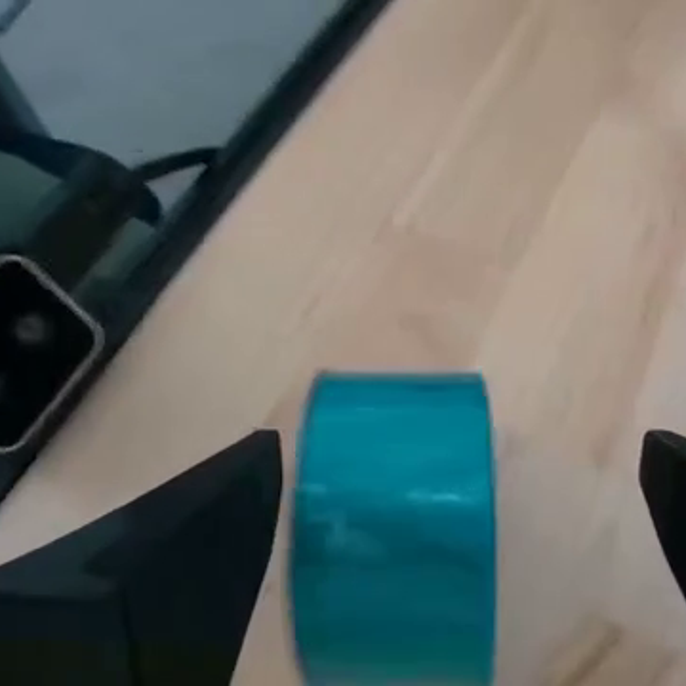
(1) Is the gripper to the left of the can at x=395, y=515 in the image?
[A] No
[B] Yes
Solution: A
